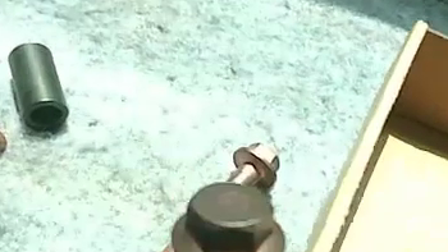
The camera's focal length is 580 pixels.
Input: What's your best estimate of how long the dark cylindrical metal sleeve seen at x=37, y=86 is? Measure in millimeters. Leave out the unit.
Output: 38
